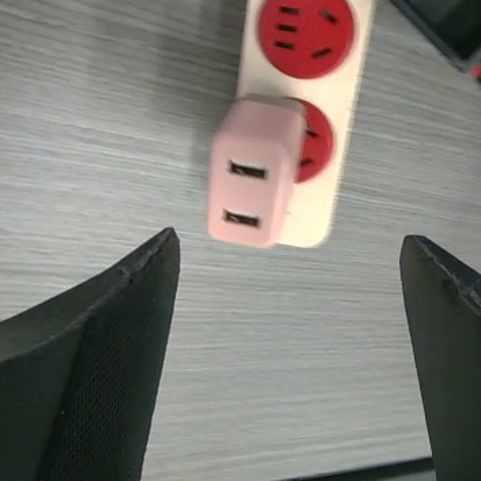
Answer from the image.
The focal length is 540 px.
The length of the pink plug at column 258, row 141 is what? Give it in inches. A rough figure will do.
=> 2 inches
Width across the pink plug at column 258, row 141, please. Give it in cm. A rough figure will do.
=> 3 centimetres
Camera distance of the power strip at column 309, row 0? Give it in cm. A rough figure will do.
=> 18 centimetres
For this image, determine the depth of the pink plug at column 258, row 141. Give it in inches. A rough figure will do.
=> 7 inches
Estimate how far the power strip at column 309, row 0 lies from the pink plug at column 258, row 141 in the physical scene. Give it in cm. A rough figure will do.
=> 6 centimetres
